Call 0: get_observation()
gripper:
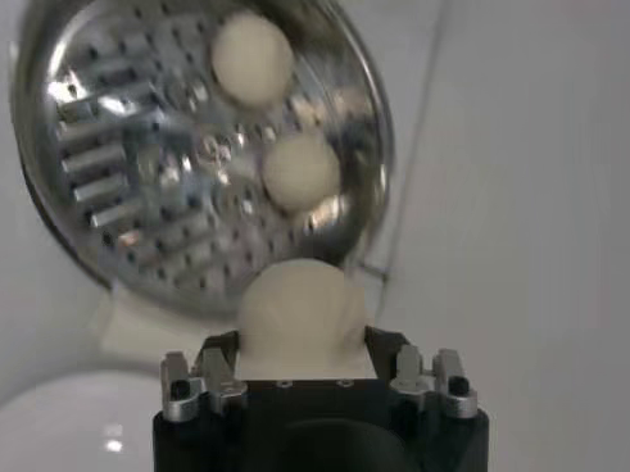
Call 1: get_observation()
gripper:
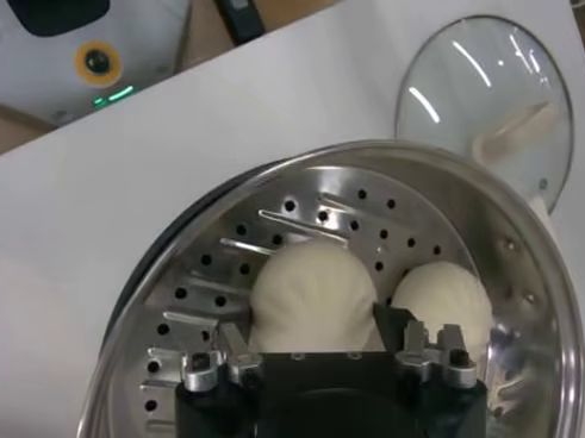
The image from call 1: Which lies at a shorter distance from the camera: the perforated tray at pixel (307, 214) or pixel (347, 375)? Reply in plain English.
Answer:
Pixel (347, 375) is nearer.
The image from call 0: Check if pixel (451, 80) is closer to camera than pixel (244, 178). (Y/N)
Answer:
N
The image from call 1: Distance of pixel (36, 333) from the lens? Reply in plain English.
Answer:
It's roughly 0.344m from the lens.
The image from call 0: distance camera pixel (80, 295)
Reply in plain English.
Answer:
About 0.433m.
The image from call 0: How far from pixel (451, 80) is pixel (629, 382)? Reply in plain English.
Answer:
About 0.504m.
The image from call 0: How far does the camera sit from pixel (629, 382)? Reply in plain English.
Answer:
About 0.385m from the camera.
